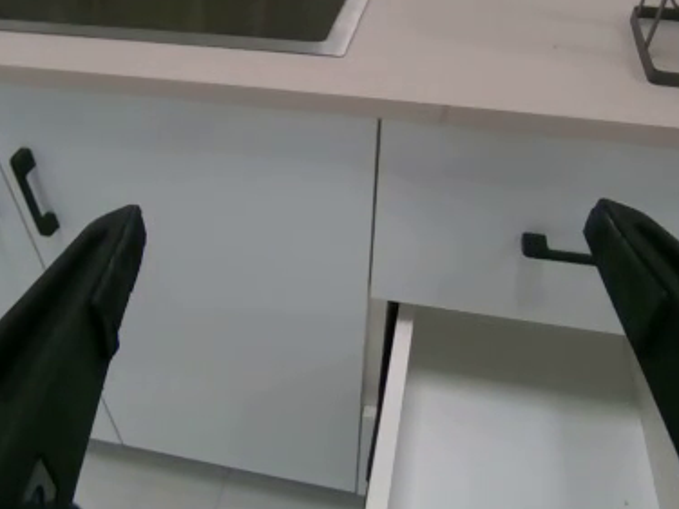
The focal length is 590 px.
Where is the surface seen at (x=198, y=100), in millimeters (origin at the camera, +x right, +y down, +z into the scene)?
(-116, -125, 486)

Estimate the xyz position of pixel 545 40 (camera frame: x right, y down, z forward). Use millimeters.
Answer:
(189, -197, 557)

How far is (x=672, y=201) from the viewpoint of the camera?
19.32 inches

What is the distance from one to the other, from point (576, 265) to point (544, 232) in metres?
0.05

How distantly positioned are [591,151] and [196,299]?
429 millimetres

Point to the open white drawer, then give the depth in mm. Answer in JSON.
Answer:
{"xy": [529, 433], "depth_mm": 707}

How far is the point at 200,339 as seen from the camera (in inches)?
28.14

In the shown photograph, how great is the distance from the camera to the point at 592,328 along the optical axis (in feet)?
1.95

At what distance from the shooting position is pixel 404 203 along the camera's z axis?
0.54 metres

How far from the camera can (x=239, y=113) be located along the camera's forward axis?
50.3cm

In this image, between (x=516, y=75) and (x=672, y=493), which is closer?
(x=516, y=75)

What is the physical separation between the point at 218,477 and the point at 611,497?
2.008ft

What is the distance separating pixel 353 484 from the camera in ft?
2.85

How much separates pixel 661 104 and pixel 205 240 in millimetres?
422

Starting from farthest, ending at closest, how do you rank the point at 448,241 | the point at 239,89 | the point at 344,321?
1. the point at 344,321
2. the point at 448,241
3. the point at 239,89

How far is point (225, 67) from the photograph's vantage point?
49.6cm

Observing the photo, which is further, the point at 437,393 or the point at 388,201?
the point at 437,393

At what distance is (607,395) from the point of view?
29.35 inches
